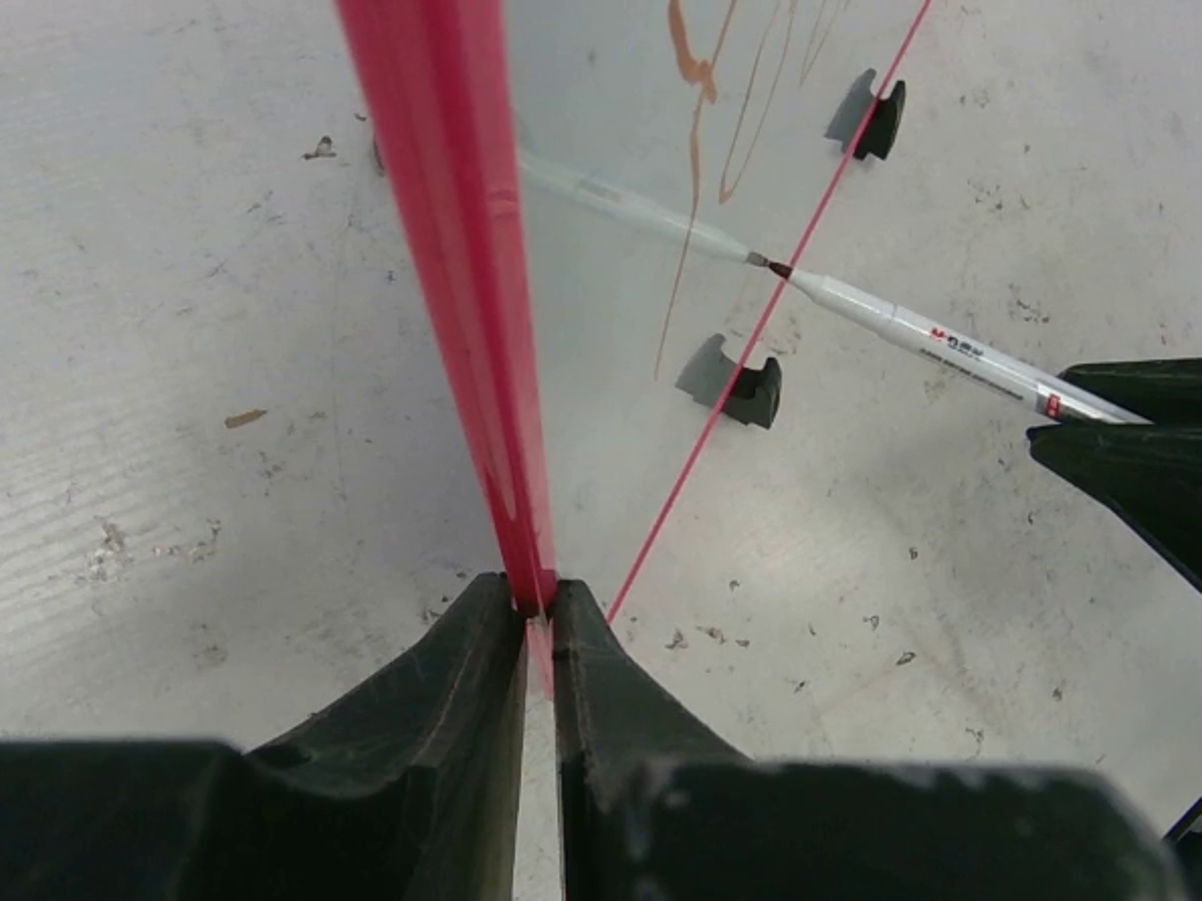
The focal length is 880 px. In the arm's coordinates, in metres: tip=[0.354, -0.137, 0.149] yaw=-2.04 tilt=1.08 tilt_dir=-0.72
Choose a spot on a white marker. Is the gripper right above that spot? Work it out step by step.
White marker: at (548, 176)
Going straight down, the gripper lands at: (360, 601)
Offset right in the picture: about 0.061 m
Offset up in the picture: about 0.154 m
Picture right, in the arm's axes = (cos(yaw), sin(yaw)) = (cos(-2.04), sin(-2.04)) = (-0.452, -0.892)
Picture up, in the arm's axes = (-sin(yaw), cos(yaw)) = (0.892, -0.452)
Move = offset right * picture right + offset up * picture up = 0.061 * (-0.452, -0.892) + 0.154 * (0.892, -0.452) = (0.110, -0.124) m
Target = tip + move = (0.354, -0.137) + (0.110, -0.124) = (0.464, -0.261) m
Length of the move = sqrt(0.110^2 + (-0.124)^2) = 0.166 m
Lined up (within 0.02 m)? 0.166 >= 0.02, so no
